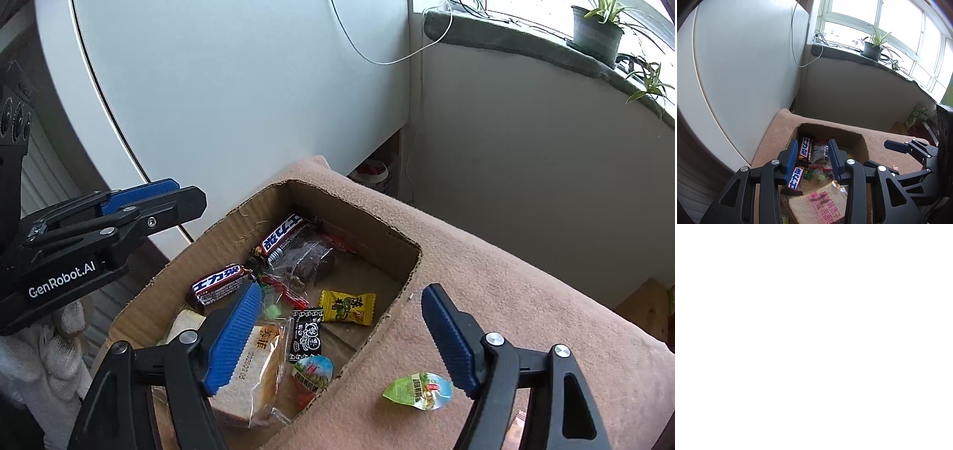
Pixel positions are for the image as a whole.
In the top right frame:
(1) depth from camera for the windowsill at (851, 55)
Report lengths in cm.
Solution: about 53.8cm
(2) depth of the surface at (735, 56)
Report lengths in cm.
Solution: about 10.7cm
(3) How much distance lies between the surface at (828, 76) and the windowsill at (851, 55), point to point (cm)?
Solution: about 20.8cm
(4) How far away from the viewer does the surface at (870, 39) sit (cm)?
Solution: about 51.8cm
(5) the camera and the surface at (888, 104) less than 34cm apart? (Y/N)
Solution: N
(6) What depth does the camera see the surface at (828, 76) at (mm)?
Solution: about 650mm
